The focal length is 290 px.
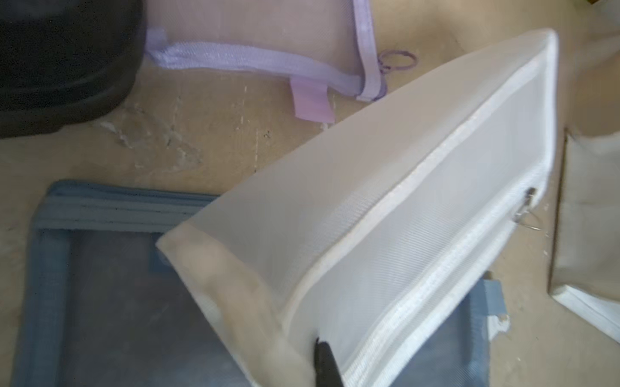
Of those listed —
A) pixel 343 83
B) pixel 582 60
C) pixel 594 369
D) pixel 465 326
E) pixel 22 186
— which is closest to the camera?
pixel 22 186

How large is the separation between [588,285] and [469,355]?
0.12m

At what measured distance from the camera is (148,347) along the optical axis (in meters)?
0.11

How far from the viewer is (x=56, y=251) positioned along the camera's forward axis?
0.10 m

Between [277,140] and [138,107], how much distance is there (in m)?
0.06

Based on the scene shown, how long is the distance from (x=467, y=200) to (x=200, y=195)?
13.1 centimetres

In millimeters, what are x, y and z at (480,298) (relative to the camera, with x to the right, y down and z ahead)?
(109, 63, 182)

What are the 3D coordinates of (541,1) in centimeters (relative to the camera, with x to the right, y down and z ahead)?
(23.2, -18.0, 28.9)

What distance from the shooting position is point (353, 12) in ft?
0.56

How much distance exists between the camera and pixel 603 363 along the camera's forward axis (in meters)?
0.24

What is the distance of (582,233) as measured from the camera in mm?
227

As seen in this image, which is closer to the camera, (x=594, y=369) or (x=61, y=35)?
(x=61, y=35)

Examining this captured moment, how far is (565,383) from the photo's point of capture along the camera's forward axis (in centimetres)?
21.6

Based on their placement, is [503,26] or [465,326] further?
[503,26]

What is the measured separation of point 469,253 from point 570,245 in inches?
5.50

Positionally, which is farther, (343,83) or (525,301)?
(525,301)

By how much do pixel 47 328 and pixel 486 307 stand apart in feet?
0.73

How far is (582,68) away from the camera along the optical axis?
307mm

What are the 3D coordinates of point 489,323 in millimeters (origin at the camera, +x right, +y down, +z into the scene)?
(118, 81, 188)

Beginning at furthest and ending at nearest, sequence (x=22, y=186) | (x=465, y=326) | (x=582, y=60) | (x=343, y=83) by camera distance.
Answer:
(x=582, y=60)
(x=465, y=326)
(x=343, y=83)
(x=22, y=186)

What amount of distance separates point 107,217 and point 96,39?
0.06 metres

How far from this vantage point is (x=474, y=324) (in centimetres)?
17.9

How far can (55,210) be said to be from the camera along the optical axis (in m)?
0.10
